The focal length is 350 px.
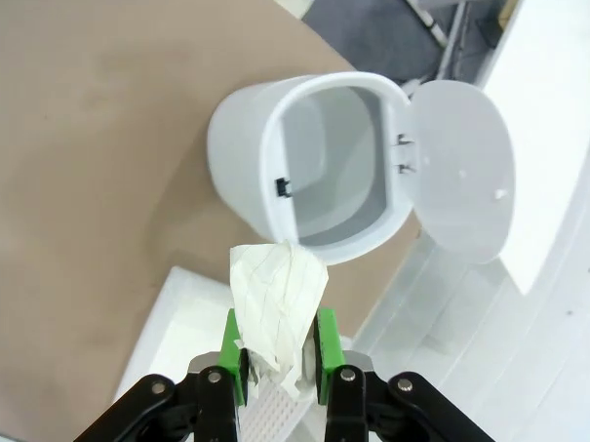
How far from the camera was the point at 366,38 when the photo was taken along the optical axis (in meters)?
1.35

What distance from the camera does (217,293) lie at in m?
0.36

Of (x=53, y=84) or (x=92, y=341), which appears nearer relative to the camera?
(x=53, y=84)

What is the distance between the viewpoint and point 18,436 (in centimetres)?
28.7

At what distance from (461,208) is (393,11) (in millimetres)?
1529

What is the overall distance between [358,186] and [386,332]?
4.376 feet

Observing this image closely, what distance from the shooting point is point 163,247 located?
0.33 m

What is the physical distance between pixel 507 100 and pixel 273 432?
67.8 cm

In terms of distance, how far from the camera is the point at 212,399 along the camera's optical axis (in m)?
0.09

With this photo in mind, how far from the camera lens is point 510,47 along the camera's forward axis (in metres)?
0.50

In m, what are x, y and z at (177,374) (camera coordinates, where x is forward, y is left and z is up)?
(0.373, 0.137, -0.178)

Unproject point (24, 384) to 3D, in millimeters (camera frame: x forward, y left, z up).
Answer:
(284, 304, -181)

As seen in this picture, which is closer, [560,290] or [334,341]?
[334,341]

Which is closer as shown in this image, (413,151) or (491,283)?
(413,151)

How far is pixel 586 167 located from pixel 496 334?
30.85 inches

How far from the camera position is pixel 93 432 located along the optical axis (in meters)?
0.07

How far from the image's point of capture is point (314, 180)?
1.219ft

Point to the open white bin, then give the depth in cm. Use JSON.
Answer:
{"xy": [310, 165], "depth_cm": 36.8}
